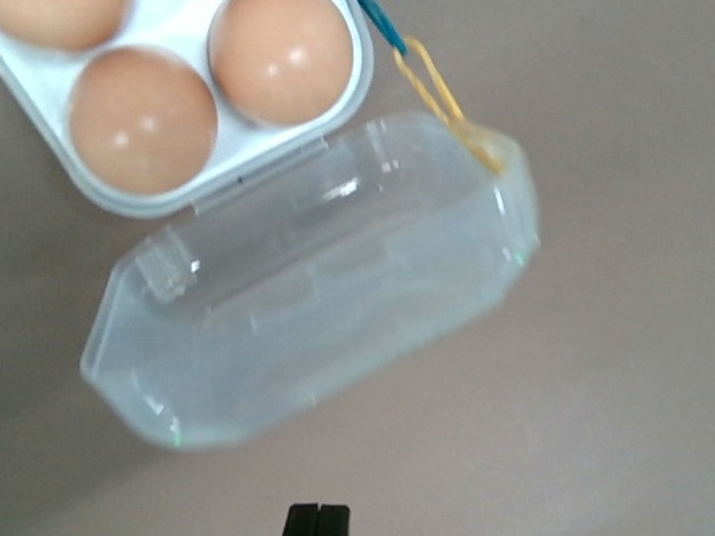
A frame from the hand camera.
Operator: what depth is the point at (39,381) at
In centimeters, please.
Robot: 24.6 cm.
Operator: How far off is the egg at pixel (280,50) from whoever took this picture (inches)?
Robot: 6.8 in.
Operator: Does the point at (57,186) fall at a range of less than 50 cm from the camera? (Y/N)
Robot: Y.
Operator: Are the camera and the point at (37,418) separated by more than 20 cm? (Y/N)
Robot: Y.
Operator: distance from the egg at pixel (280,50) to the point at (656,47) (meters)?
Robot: 0.180 m.
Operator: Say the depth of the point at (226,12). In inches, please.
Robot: 7.1 in.
